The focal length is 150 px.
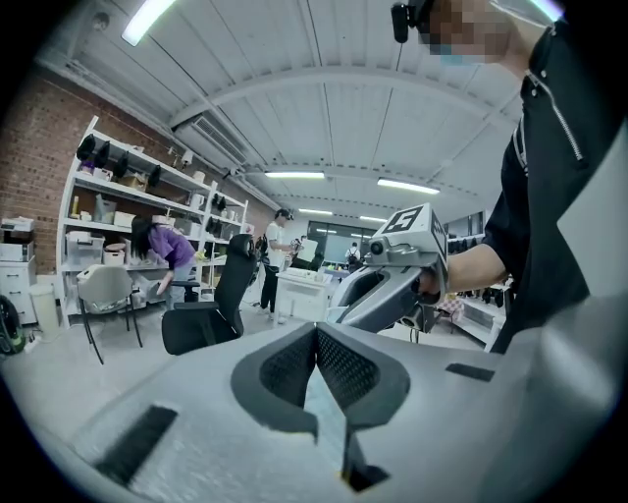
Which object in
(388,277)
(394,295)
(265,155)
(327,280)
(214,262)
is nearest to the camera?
(394,295)

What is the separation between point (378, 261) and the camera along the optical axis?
0.190 metres

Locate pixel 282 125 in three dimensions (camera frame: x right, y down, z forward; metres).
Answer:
(-0.502, -1.947, 1.875)

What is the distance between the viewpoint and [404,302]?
0.124 metres

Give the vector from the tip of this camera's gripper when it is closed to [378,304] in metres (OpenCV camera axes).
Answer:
(0.048, -0.006, 0.009)

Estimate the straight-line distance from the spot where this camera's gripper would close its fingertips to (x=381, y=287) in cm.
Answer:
6.9

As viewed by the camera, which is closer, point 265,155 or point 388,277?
point 388,277

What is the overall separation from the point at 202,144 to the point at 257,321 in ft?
10.270

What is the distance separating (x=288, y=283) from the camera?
1.770m

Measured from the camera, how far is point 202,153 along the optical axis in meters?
2.186

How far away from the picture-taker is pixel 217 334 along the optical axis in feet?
2.879

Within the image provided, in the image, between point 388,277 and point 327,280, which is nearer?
point 388,277

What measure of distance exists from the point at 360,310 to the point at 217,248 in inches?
131.47

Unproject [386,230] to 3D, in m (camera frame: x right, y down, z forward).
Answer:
(0.103, -0.028, 0.199)

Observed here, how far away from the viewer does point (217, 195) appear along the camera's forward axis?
2.309 meters

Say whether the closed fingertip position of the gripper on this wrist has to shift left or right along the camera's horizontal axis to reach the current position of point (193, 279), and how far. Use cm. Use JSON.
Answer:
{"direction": "left", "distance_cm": 184.7}

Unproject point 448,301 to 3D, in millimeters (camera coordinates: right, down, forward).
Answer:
(2514, 956, 2117)

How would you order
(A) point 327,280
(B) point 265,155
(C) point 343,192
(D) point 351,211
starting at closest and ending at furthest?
(A) point 327,280 → (B) point 265,155 → (C) point 343,192 → (D) point 351,211

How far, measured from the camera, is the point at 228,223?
2973 mm

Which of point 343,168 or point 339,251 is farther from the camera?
point 339,251

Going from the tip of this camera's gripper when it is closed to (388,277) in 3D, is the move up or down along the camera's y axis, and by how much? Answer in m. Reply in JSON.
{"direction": "up", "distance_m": 0.023}

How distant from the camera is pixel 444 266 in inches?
5.34

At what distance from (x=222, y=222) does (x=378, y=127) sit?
328.4cm

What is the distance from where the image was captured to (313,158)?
2722 millimetres

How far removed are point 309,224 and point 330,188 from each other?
1580 mm

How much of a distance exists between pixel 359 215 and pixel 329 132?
3.168 meters

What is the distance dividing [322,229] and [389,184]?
9.422ft
